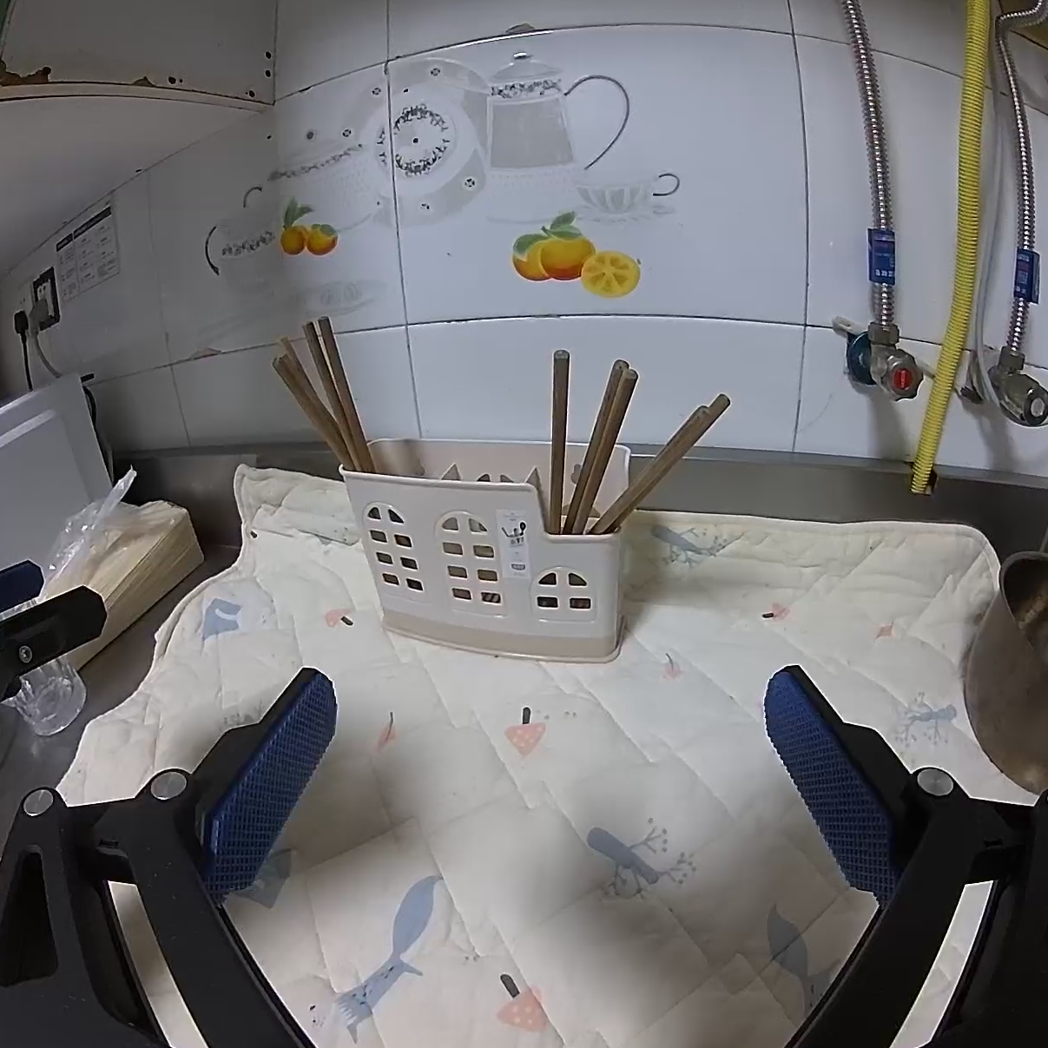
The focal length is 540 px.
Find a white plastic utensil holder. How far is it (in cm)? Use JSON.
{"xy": [468, 569], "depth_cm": 35.7}
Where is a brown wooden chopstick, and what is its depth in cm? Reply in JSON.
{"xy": [704, 416], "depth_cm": 24.3}
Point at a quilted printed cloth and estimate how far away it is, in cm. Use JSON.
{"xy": [521, 859], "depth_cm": 24.2}
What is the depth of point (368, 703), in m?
0.347
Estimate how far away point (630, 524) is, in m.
0.437
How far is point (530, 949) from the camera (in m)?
0.196
